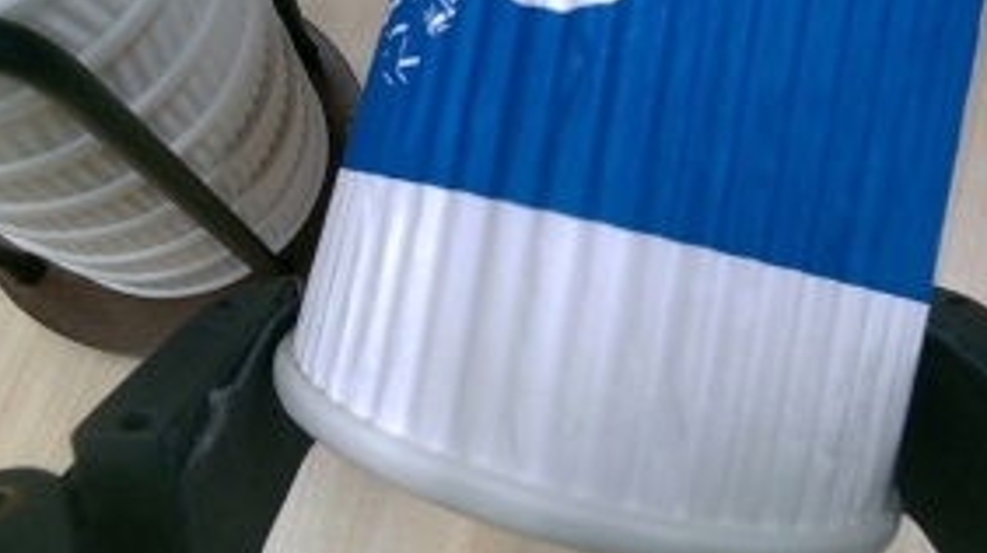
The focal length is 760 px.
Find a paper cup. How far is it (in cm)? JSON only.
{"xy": [603, 348], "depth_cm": 5.5}
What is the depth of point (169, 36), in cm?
11.9
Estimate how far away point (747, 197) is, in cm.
5.6
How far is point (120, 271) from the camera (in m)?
0.17
